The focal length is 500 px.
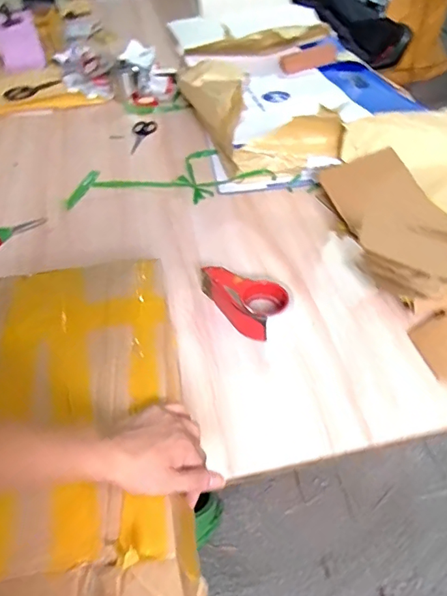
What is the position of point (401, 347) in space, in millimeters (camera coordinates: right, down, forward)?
(274, 76, 757)

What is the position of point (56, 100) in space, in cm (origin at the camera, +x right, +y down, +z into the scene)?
(-46.5, -55.1, 140.1)

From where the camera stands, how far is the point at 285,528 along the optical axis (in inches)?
53.01

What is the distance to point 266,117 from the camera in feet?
4.002

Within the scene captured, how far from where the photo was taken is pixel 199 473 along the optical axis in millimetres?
535

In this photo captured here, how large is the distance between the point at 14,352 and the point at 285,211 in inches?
23.50

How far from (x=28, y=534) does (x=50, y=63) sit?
139.6 centimetres

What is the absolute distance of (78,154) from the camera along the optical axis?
4.171ft

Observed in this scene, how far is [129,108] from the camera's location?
1.364 m

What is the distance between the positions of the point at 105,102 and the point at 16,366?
100.6 centimetres

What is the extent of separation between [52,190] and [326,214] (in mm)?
693

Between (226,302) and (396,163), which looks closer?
(226,302)

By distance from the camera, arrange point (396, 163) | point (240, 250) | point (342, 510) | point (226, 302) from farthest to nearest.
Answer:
point (342, 510)
point (396, 163)
point (240, 250)
point (226, 302)

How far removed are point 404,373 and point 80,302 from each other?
482mm

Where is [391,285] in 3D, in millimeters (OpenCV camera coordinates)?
(269, -20, 787)

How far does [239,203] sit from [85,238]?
335 mm

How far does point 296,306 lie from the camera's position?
2.759ft

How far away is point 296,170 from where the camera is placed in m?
1.091

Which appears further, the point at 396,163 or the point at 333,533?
the point at 333,533

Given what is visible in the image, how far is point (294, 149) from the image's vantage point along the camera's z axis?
42.13 inches

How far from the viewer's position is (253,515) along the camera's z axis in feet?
4.507

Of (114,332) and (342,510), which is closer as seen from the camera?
(114,332)

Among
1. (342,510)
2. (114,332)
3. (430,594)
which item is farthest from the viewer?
(342,510)
